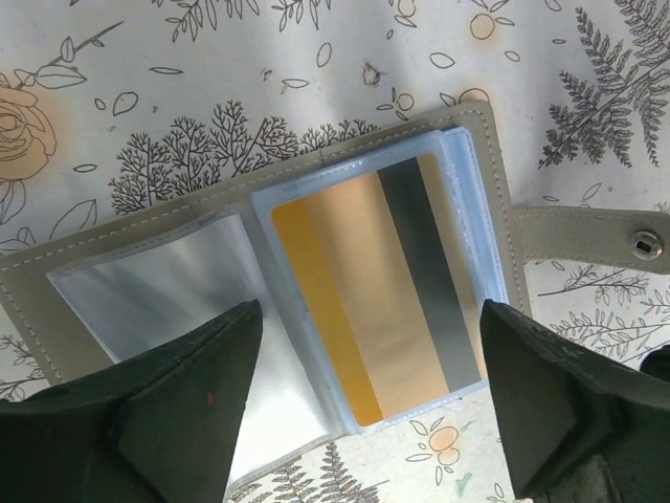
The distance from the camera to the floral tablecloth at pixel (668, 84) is 15.9 cm.
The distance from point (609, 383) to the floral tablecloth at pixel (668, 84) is 14.4 cm.
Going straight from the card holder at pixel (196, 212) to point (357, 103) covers 6.1 cm.
